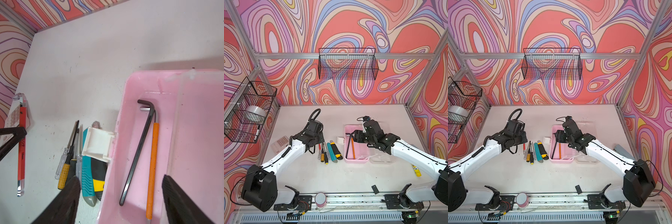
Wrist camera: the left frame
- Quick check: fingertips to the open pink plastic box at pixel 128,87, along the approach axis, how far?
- 165 millimetres along the approach axis.
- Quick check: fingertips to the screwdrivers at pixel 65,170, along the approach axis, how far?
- 156 millimetres along the approach axis.
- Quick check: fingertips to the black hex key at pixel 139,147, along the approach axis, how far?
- 135 millimetres along the approach axis.
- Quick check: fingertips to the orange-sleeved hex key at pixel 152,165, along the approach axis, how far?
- 108 millimetres along the approach axis.
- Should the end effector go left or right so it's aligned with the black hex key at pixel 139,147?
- Right for the black hex key at pixel 139,147.
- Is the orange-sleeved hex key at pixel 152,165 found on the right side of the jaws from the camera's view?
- yes
